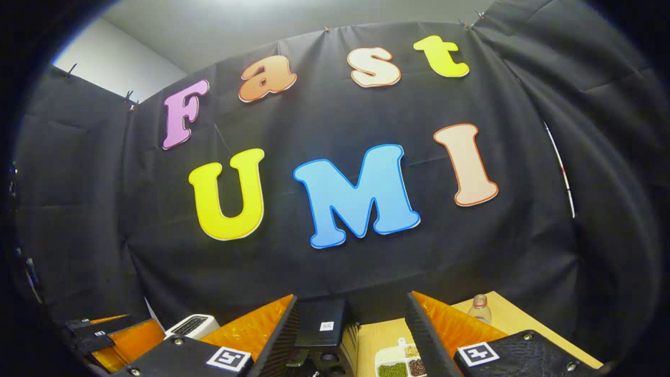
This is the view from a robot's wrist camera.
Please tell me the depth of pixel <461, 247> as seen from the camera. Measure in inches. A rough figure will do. Looks like 24 in.
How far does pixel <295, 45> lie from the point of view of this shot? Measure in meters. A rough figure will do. About 0.80 m from the camera.
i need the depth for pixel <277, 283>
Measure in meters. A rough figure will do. I'd estimate 0.67 m.
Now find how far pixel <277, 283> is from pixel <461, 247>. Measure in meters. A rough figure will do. About 0.61 m, straight-line.
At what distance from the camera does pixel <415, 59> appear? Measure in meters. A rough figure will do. It's 0.70 m away.
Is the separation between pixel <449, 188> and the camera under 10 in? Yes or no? No.
